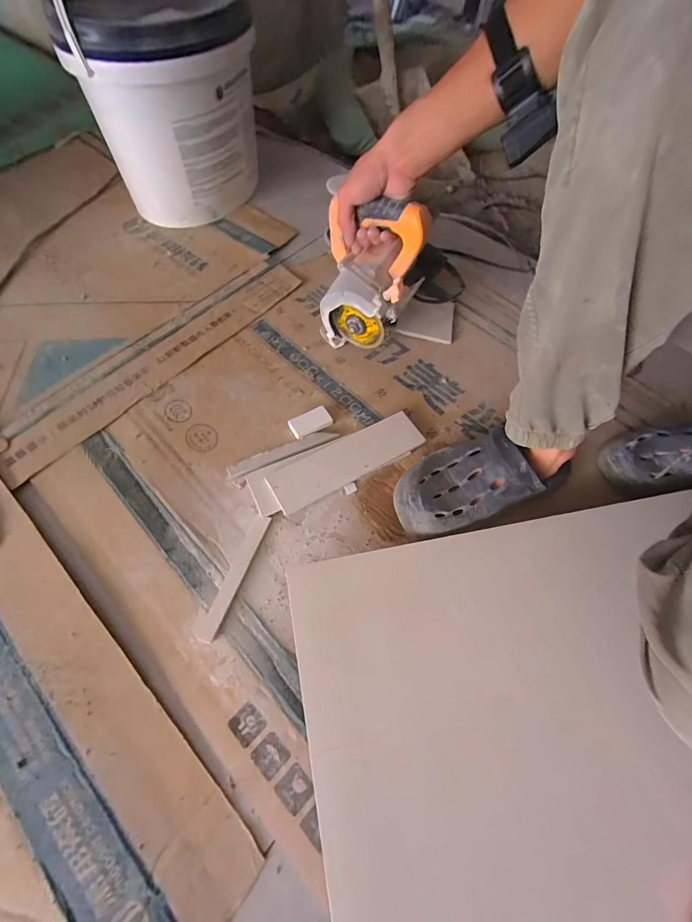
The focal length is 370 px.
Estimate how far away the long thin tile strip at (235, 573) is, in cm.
46.0
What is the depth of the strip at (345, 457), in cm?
53.4
